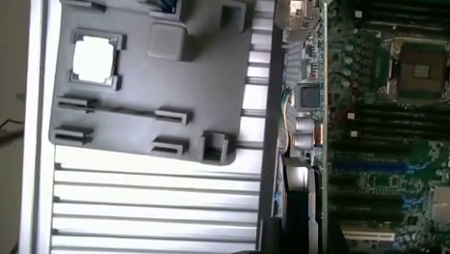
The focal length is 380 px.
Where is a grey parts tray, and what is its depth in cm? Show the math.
Location: (150, 84)
Opposite edges: (58, 57), (245, 80)
Apparent span = √((245 - 58)² + (80 - 57)²) = 188 px
Physical span ≈ 21.6 cm
Distance from the camera = focal length · physical span / apparent span = 380 · 21.6 / 188 = 43.7 cm
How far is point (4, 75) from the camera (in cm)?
124.4
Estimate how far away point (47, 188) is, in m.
0.45
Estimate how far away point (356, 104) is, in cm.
44.4
